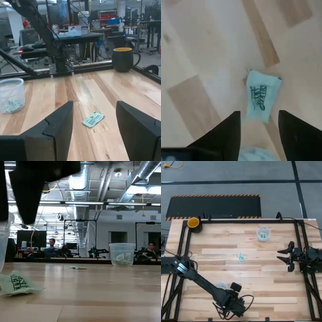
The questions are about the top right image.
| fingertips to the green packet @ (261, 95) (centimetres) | 6 |
